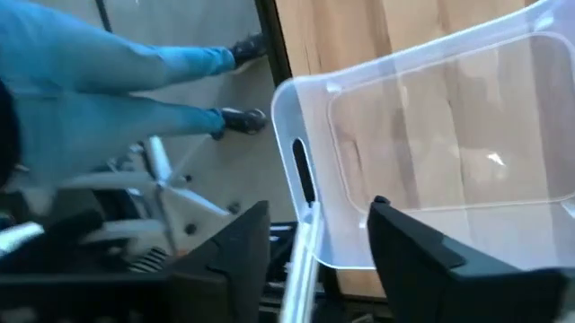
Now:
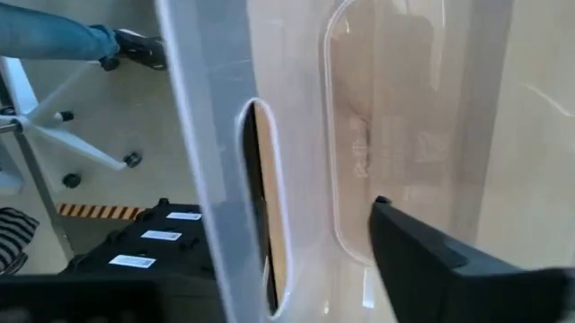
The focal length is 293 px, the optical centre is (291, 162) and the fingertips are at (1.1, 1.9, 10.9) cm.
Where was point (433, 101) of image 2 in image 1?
[385, 134]
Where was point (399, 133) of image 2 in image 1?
[372, 146]
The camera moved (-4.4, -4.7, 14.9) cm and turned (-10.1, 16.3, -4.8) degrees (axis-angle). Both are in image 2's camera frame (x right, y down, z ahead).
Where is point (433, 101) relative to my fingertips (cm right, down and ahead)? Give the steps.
Same point in image 1: (385, 134)
Lens distortion: small
Without the rotation = (385, 134) rotated by (10.1, -16.3, 4.8) degrees = (304, 87)
Parallax in x = 304 - 433 = -129 px
Pixels from centre = 304 - 291 = 13 px
Depth = (focal length * move right - pixels from centre * move ahead) / parallax = (293 * (-4.4) - 13 * 14.9) / (-129) = (-1289.2 - 193.7) / (-129) = -1482.9 / (-129) = 11.5 cm
Right of the camera = (x - centre x) * depth / focal length = (433 - 291) * 11.5 / 293 = 5.6 cm
Down from the camera = (y - centre y) * depth / focal length = (101 - 162) * 11.5 / 293 = -2.4 cm
From the fingertips = (right, down, depth) - fingertips = (5.6, -2.4, 11.5) - (1.1, 1.9, 10.9) = (4.5, -4.3, 0.6) cm
Between the fingers? no
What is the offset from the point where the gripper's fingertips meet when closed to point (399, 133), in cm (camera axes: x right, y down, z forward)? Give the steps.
Same point in image 1: (372, 146)
Lens distortion: small
Without the rotation = (372, 146) rotated by (10.1, -16.3, 4.8) degrees = (291, 98)
Parallax in x = 291 - 399 = -108 px
Pixels from centre = 291 - 291 = 0 px
Depth = (focal length * move right - pixels from centre * move ahead) / parallax = (293 * (-4.4) - 0 * 14.9) / (-108) = (-1289.2 - 0) / (-108) = -1289.2 / (-108) = 11.9 cm
Right of the camera = (x - centre x) * depth / focal length = (399 - 291) * 11.9 / 293 = 4.4 cm
Down from the camera = (y - centre y) * depth / focal length = (133 - 162) * 11.9 / 293 = -1.2 cm
From the fingertips = (right, down, depth) - fingertips = (4.4, -1.2, 11.9) - (1.1, 1.9, 10.9) = (3.3, -3.1, 1.0) cm
Between the fingers? no
